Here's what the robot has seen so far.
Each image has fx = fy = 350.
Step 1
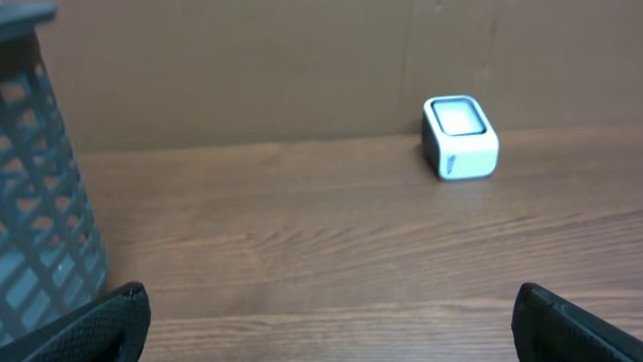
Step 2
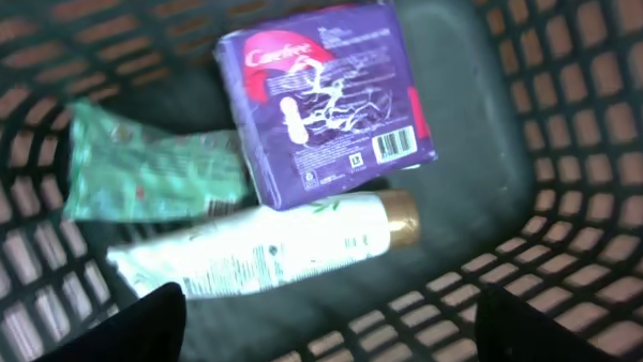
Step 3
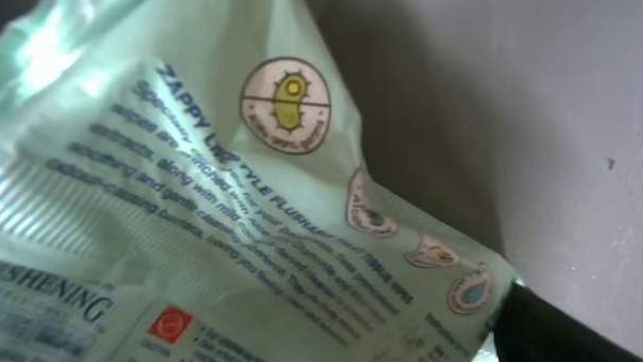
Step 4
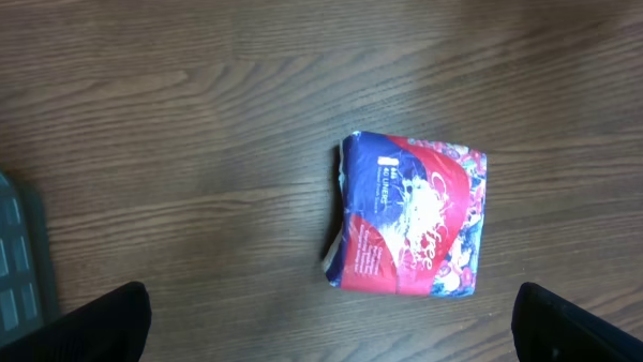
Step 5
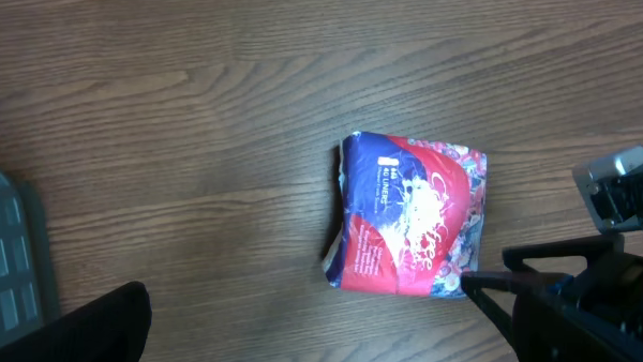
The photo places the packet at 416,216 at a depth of 28.0cm.
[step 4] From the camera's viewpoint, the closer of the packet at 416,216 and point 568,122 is the packet at 416,216.
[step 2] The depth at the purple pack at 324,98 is 22.4cm.
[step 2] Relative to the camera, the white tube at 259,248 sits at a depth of 24.5cm.
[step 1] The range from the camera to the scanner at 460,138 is 51.3cm.
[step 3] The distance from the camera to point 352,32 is 7.6cm.
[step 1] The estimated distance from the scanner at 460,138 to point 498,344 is 29.5cm.
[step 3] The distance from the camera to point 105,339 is 7.6cm.
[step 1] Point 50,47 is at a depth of 58.3cm.
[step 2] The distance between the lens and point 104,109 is 24.1cm.
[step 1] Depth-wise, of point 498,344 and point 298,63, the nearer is point 498,344.
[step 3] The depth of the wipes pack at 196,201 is 7.7cm.
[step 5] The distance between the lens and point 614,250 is 21.4cm.
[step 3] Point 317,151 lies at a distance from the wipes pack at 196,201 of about 2.9cm.
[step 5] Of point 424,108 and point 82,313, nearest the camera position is point 82,313.
